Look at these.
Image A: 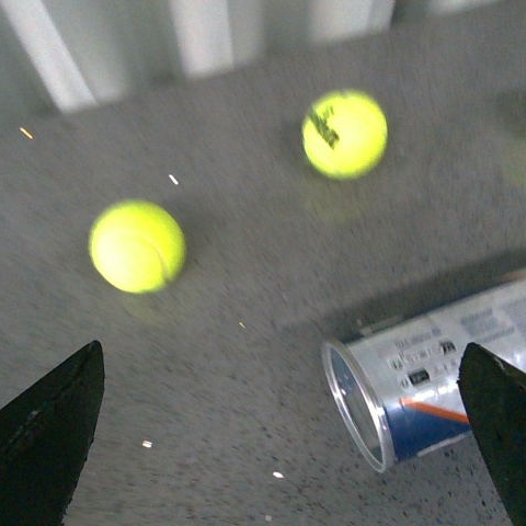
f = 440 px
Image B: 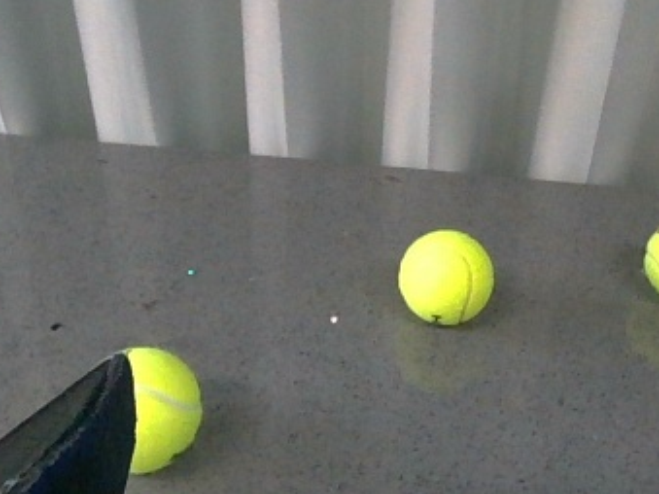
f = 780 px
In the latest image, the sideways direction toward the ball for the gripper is right.
